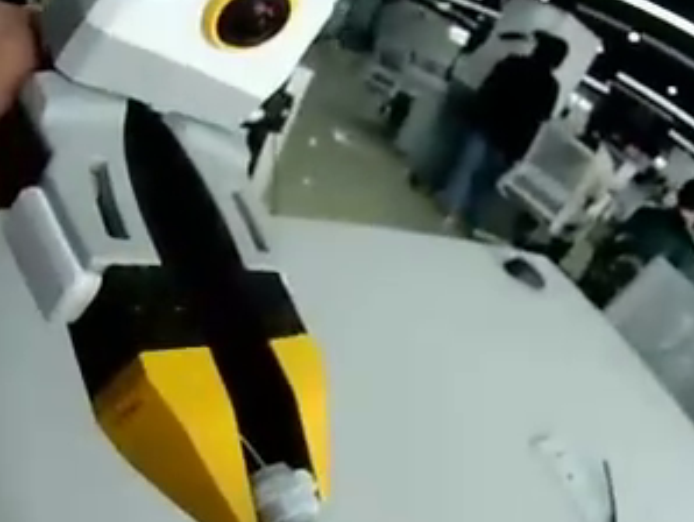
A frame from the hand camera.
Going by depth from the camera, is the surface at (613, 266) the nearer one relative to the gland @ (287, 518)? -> No.
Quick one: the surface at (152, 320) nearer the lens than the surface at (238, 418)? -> Yes.
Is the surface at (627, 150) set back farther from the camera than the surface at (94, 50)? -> Yes.
